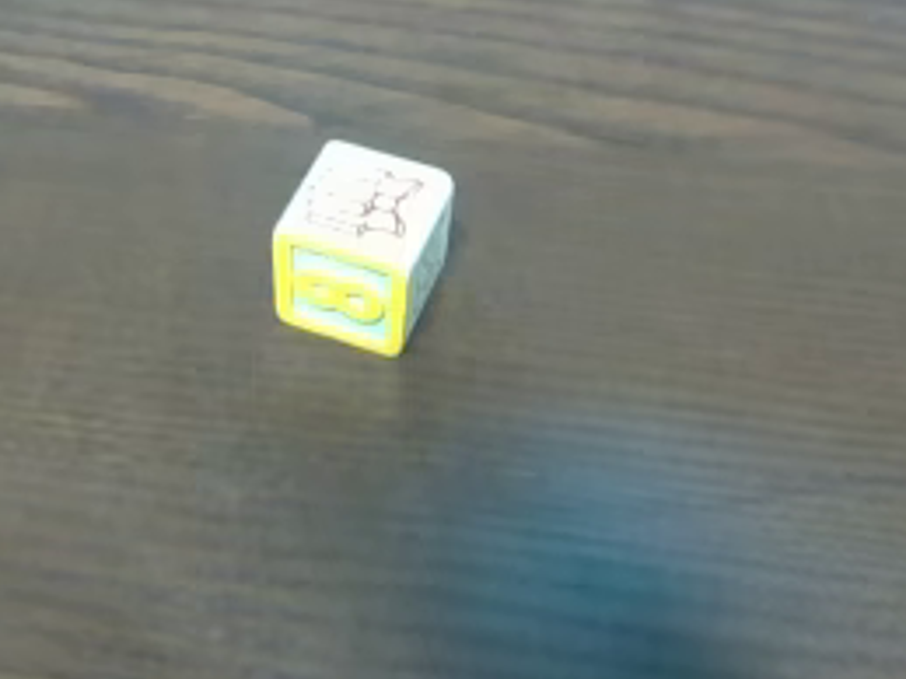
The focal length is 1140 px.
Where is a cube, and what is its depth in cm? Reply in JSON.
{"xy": [372, 201], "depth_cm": 24.0}
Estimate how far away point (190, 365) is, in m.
0.25
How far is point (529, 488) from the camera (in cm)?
23.5
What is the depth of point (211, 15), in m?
0.33
